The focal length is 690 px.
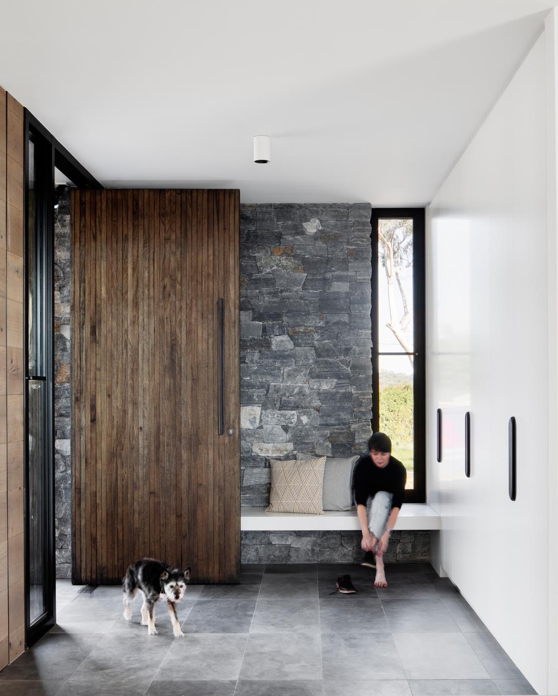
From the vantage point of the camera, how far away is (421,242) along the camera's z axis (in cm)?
549

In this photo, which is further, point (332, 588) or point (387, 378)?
point (387, 378)

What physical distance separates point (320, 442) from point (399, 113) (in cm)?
261

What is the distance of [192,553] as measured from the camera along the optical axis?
4.65 meters

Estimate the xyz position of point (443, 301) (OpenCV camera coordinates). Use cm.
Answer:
(112, -32, 471)

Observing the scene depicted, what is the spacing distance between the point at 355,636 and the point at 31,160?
3059 mm

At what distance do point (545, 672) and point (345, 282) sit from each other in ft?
10.7

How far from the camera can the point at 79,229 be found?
472 cm

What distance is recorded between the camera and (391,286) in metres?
5.49

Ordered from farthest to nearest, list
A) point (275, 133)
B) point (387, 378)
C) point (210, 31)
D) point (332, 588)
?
point (387, 378) > point (332, 588) > point (275, 133) > point (210, 31)

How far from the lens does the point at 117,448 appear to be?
470 centimetres

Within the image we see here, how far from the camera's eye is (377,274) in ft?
18.0

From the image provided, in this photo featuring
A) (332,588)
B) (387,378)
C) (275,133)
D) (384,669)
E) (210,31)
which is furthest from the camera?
(387,378)

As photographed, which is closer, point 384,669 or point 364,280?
point 384,669

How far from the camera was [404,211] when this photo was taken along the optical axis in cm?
552

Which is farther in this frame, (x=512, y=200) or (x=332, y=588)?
(x=332, y=588)

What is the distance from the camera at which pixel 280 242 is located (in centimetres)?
532

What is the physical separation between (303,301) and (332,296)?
9.1 inches

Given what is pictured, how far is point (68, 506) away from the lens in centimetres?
485

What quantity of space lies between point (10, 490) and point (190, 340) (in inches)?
71.2

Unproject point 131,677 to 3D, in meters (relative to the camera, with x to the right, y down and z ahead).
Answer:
(-0.67, 1.49, 3.11)

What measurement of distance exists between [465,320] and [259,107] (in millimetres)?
1678

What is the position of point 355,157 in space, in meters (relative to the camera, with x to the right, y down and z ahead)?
(0.47, -1.17, 4.22)
